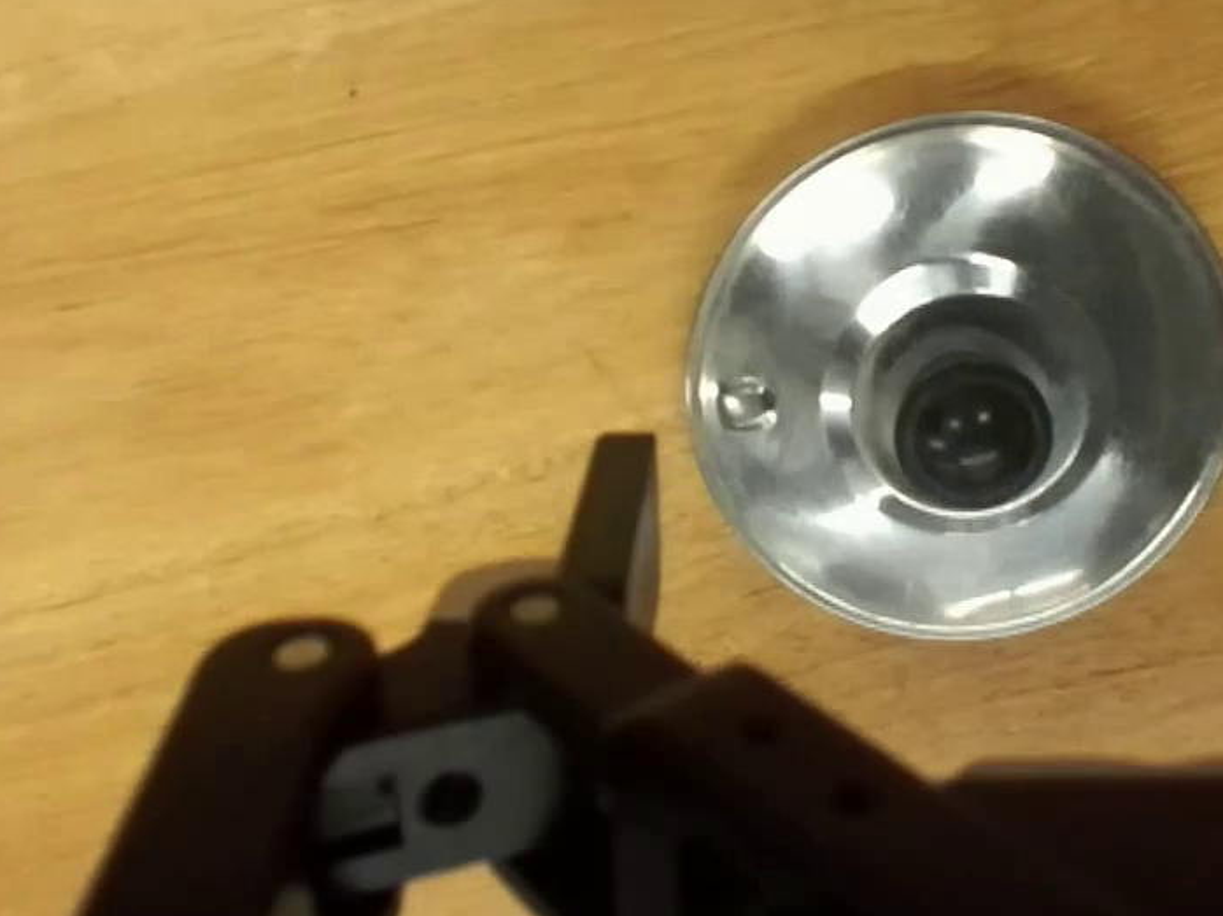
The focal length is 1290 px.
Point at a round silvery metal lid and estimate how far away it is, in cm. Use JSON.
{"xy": [966, 380], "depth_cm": 20.6}
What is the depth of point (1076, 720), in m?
0.249
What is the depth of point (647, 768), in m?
0.090
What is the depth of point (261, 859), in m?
0.083
